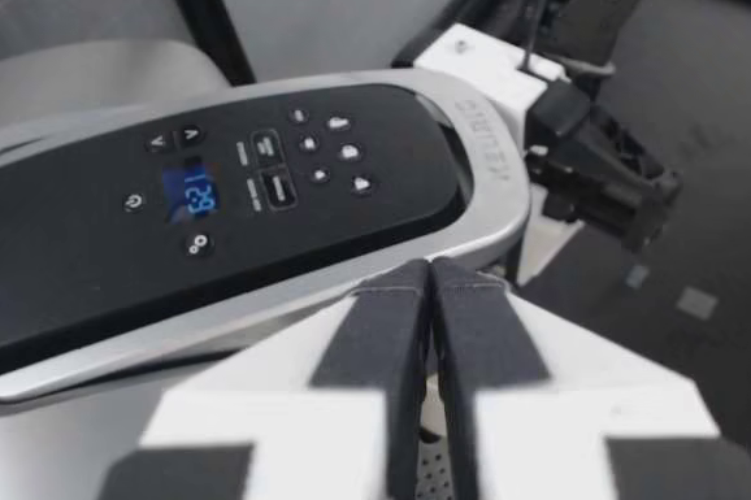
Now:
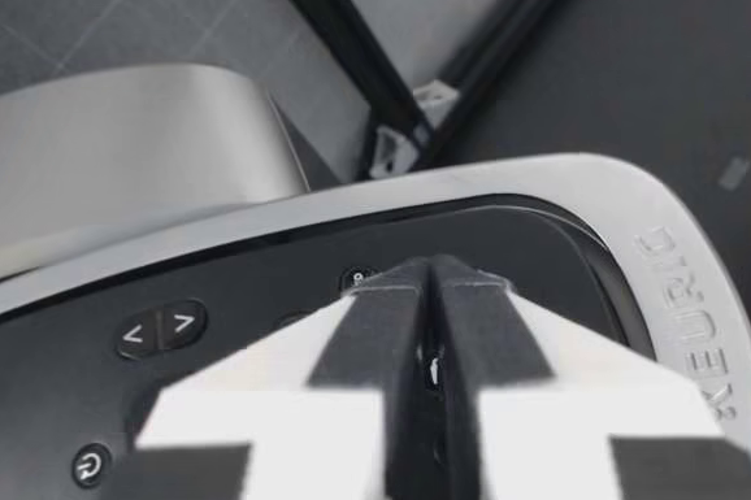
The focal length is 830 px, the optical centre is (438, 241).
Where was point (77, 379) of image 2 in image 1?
[120, 167]
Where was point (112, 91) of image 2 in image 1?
[121, 52]
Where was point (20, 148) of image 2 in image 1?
[59, 76]
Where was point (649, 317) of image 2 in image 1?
[463, 136]
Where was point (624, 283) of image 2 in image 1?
[449, 123]
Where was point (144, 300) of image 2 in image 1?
[164, 128]
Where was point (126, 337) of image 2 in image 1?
[153, 144]
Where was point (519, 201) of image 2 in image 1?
[389, 87]
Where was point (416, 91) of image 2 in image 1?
hidden
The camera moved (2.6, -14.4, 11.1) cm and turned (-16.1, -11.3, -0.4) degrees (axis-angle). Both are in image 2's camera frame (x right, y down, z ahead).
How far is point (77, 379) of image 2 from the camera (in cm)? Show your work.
Same point in image 1: (120, 167)
Lens distortion: small
With the camera's turn undone = (120, 167) rotated by (16.1, 11.3, 0.4) degrees = (284, -72)
Parallax in y = -72 - 379 = -451 px
Pixels from centre = -72 - 241 = -313 px
Depth = (focal length · move down - pixels from centre · move ahead) / parallax = (830 · (-14.4) - (-313) · 11.1) / (-451) = (-11952 - (-3474.3)) / (-451) = -8477.7 / (-451) = 18.8 cm
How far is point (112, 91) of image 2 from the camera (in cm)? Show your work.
Same point in image 1: (121, 52)
Lens distortion: small
With the camera's turn undone = (121, 52) rotated by (16.1, 11.3, 0.4) degrees = (277, -201)
Parallax in y = -201 - 91 = -292 px
Pixels from centre = -201 - 241 = -442 px
Depth = (focal length · move down - pixels from centre · move ahead) / parallax = (830 · (-14.4) - (-442) · 11.1) / (-292) = (-11952 - (-4906.2)) / (-292) = -7045.8 / (-292) = 24.1 cm
